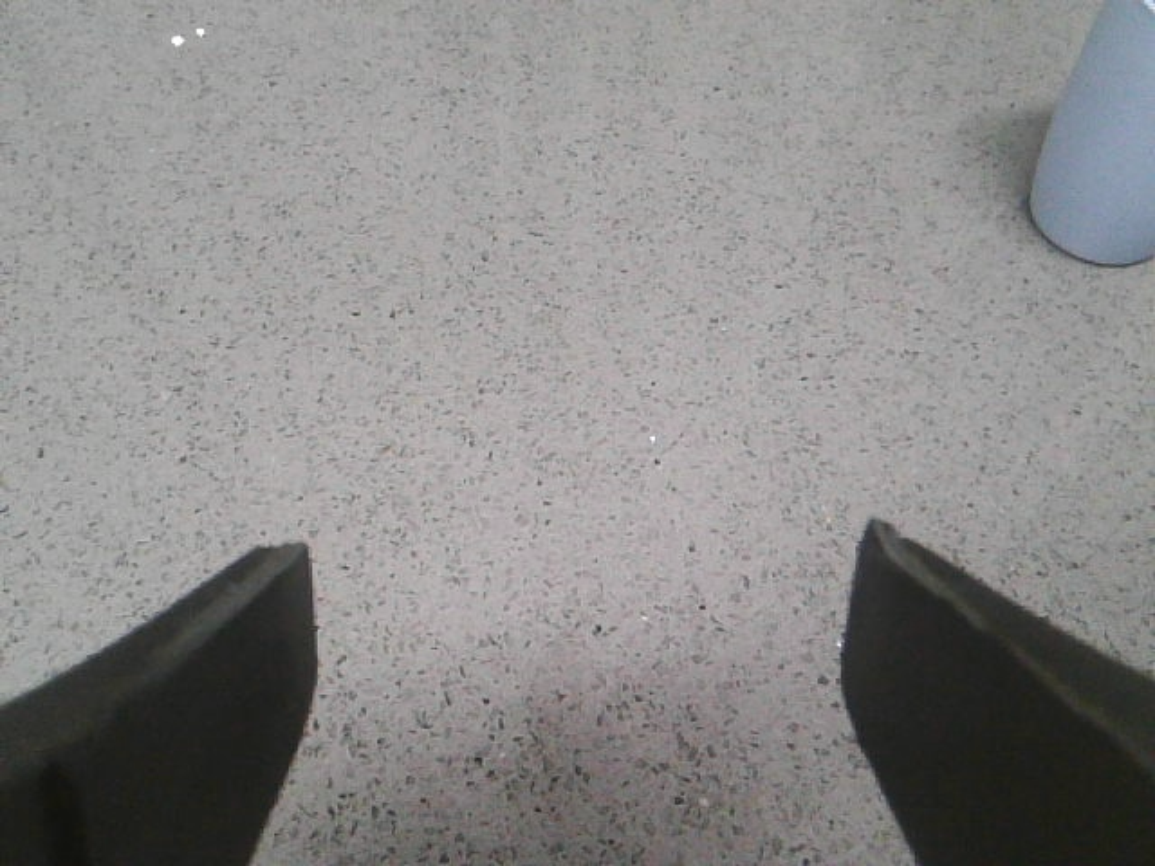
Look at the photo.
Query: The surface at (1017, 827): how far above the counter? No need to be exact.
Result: 183 mm
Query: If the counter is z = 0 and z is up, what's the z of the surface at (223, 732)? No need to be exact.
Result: 178 mm
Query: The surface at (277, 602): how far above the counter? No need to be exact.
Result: 172 mm
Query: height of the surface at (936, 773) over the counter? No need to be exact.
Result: 172 mm
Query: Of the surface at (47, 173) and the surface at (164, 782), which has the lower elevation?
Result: The surface at (47, 173)
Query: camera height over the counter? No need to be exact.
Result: 268 mm
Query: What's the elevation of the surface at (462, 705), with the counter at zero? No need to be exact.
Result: 0 mm
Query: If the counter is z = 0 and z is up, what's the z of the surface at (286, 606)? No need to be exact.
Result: 170 mm
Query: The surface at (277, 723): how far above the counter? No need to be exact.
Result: 165 mm
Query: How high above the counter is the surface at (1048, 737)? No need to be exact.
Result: 191 mm
